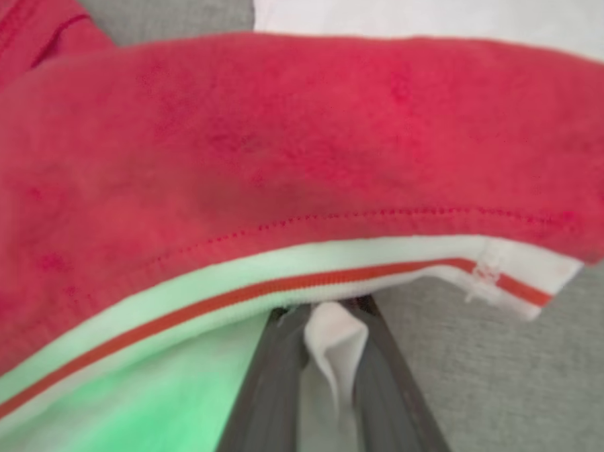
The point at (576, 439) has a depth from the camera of 4 in.
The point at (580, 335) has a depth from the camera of 4 in.
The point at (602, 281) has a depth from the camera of 4 in.
